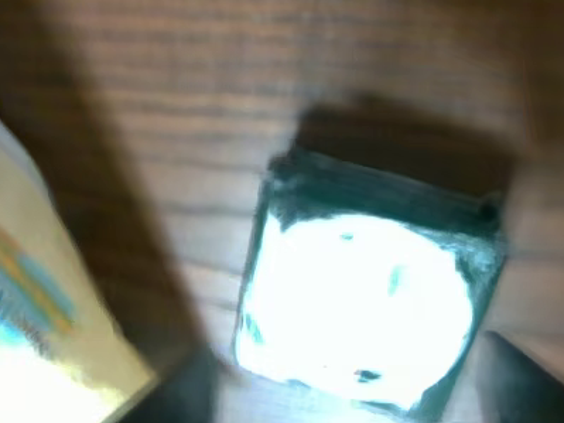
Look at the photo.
the snack bag at (17, 368) depth estimate (mm)	116
the snack bag at (17, 368) left-right offset (mm)	left by 82
